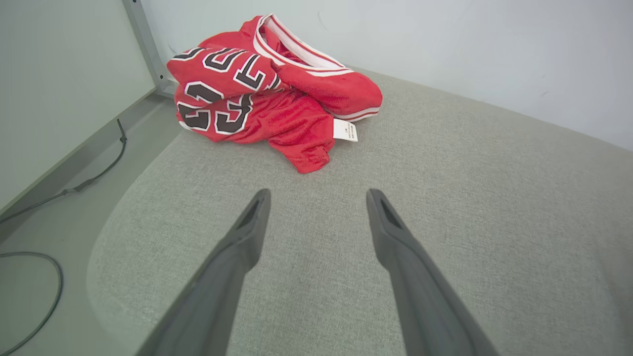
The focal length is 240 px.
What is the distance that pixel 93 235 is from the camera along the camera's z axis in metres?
0.535

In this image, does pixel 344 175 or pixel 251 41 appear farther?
pixel 251 41

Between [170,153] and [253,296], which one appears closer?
[253,296]

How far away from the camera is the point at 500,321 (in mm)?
208

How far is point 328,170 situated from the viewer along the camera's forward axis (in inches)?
10.91

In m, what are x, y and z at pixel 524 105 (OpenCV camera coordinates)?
(0.519, -0.162, 0.576)

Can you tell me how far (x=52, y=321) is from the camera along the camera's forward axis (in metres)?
0.418

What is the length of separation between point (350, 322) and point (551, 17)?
65.6cm

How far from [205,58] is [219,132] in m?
0.081

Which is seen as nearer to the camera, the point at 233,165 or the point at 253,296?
the point at 253,296

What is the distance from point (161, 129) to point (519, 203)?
2.926ft

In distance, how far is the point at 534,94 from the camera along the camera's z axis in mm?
553

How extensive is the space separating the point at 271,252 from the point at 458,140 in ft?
0.935

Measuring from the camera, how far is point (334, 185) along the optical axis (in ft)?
0.874

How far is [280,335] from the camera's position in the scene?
19.4 centimetres

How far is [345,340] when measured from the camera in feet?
0.651

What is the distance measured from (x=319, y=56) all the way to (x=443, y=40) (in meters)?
0.377

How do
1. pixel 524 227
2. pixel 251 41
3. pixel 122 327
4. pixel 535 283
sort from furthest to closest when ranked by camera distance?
1. pixel 251 41
2. pixel 524 227
3. pixel 535 283
4. pixel 122 327

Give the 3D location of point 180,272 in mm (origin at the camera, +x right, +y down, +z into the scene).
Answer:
(-120, 90, 211)

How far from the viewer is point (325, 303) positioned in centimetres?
20.9

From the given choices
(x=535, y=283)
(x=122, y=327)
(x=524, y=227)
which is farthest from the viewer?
(x=524, y=227)

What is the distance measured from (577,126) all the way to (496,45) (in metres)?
0.319

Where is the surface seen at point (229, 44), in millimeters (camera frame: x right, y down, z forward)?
(-109, -162, 304)
